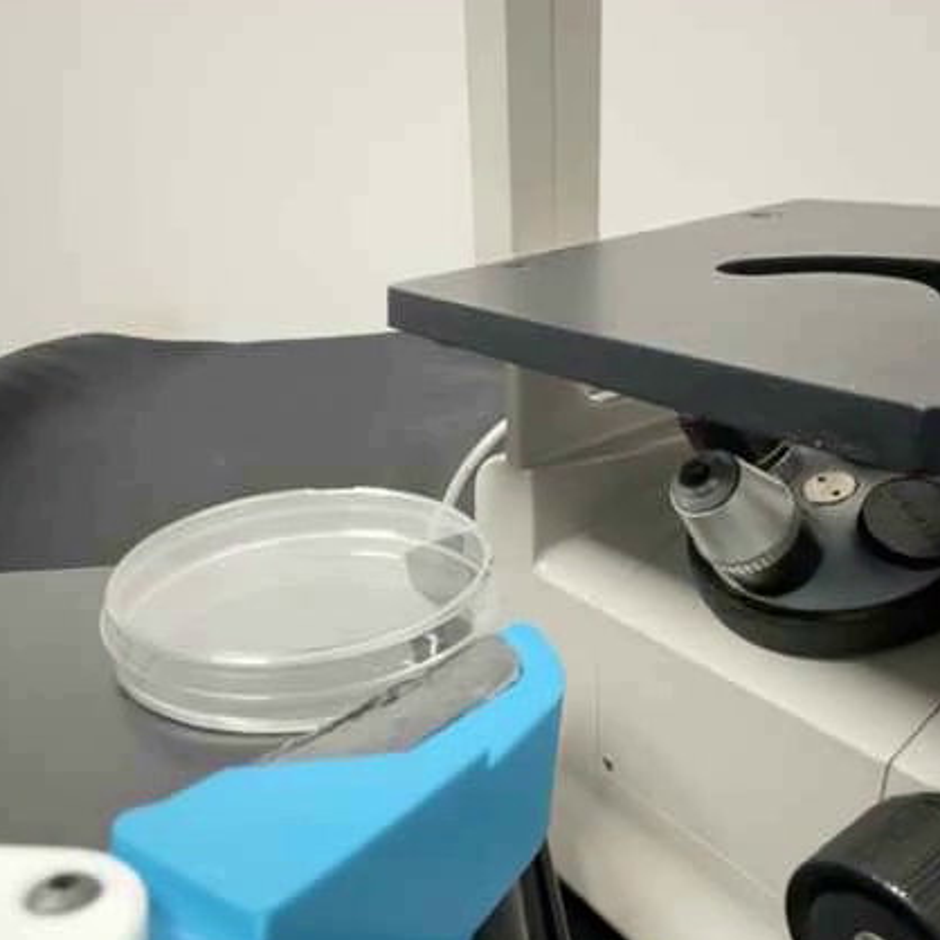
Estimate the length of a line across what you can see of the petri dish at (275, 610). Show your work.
Actual span ≈ 8.3 cm
Edges: (101, 619), (490, 603)
Span in the image = √((490 - 101)² + (619 - 603)²) = 389 px
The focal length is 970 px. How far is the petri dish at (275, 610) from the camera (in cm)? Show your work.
Distance from the camera = focal length · actual span / span in the image = 970 · 8.3 / 389 = 20.7 cm
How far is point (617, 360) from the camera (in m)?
0.20
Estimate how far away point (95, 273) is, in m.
1.07
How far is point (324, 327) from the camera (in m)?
1.10
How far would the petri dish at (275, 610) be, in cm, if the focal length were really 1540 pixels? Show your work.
Distance from the camera = focal length · actual span / span in the image = 1540 · 8.3 / 389 = 32.9 cm
